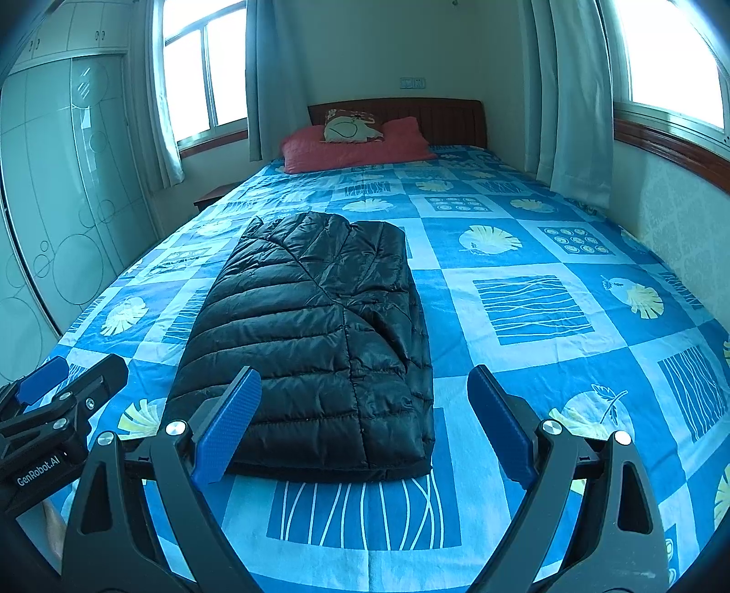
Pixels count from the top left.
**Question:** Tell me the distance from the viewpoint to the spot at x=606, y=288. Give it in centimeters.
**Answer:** ~36.3 cm.

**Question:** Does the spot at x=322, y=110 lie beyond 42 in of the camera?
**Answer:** Yes.

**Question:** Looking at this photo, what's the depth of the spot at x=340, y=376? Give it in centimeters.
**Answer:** ~19.2 cm.

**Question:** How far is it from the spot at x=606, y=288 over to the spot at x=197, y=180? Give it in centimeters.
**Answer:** ~245.1 cm.

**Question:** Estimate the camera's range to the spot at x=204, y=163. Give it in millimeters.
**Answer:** ~1745 mm.

